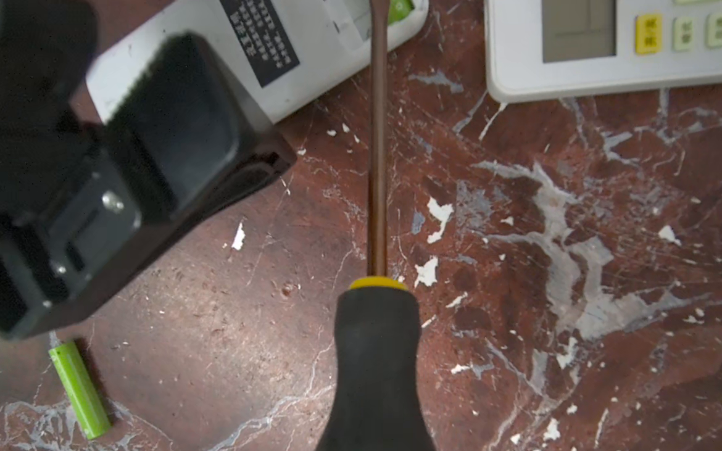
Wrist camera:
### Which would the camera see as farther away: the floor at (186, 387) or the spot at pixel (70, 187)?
The floor at (186, 387)

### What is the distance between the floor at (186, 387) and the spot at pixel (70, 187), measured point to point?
14 centimeters

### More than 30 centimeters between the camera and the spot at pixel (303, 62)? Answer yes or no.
No

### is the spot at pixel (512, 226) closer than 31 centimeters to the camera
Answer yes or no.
Yes

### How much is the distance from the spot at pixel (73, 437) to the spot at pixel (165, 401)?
5 centimeters

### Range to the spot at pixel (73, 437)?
20 centimeters

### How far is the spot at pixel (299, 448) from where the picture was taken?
18 centimeters

